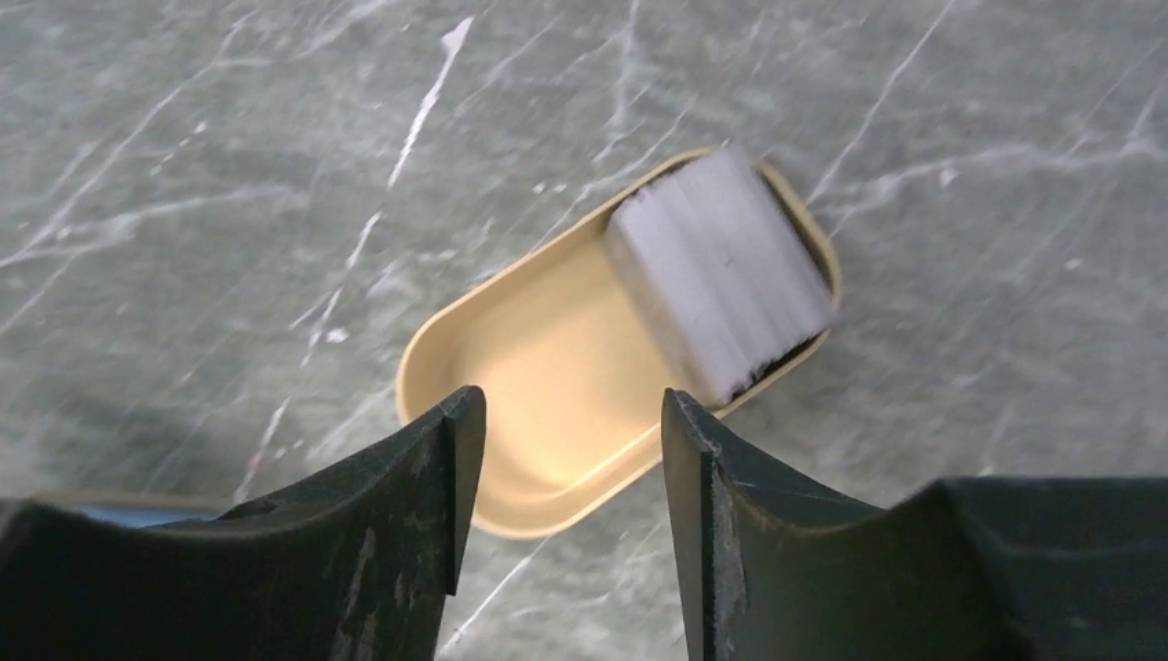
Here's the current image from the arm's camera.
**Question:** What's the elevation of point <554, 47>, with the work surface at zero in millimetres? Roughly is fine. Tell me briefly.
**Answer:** Its height is 0 millimetres.

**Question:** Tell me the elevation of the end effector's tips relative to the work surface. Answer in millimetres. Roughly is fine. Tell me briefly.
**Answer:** I'd estimate 139 millimetres.

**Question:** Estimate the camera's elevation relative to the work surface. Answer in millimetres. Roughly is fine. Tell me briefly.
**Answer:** It's 290 millimetres up.

